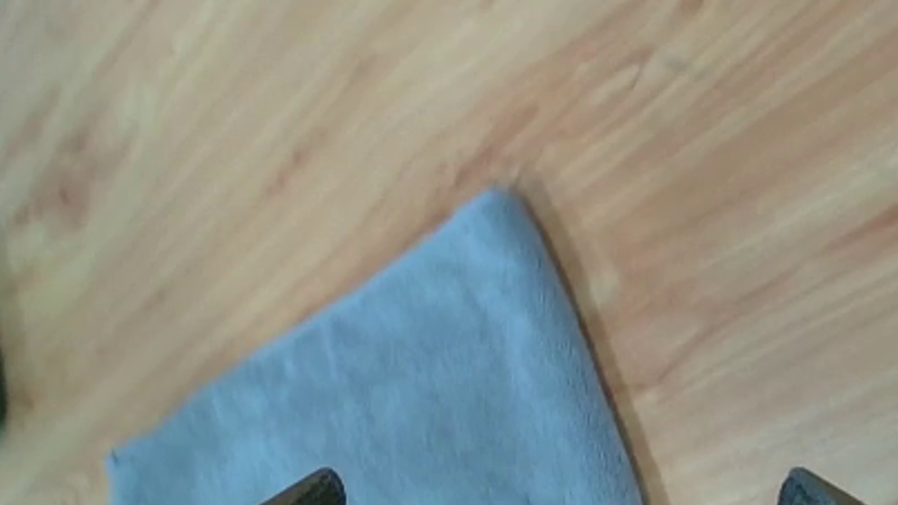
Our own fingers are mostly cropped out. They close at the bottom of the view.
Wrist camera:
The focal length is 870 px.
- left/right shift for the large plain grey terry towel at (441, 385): 57 millimeters to the left
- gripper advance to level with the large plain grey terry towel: 171 millimeters
